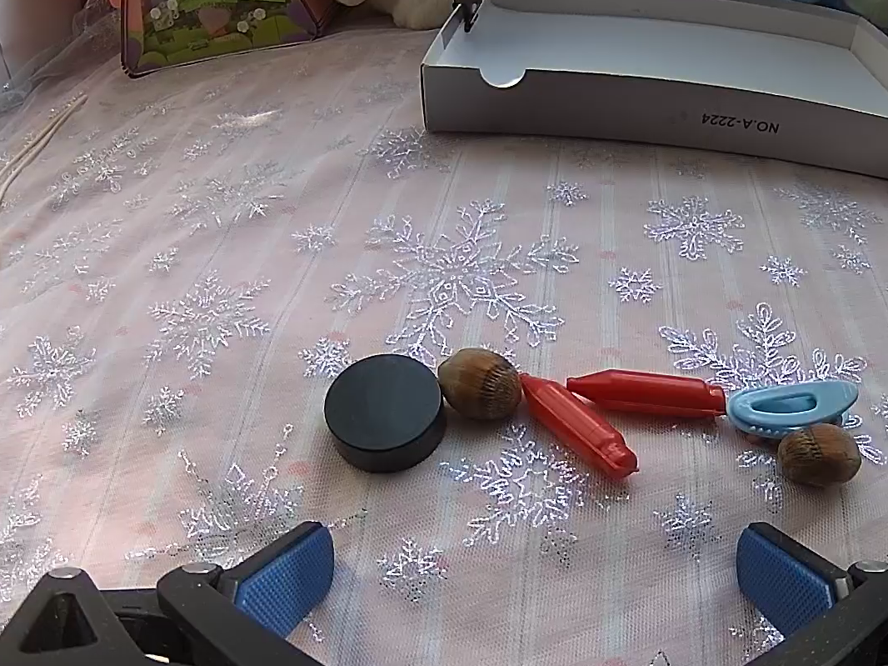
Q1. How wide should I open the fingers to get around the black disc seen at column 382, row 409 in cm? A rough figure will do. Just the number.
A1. 3

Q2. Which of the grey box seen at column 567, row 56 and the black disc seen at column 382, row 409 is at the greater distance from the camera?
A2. grey box

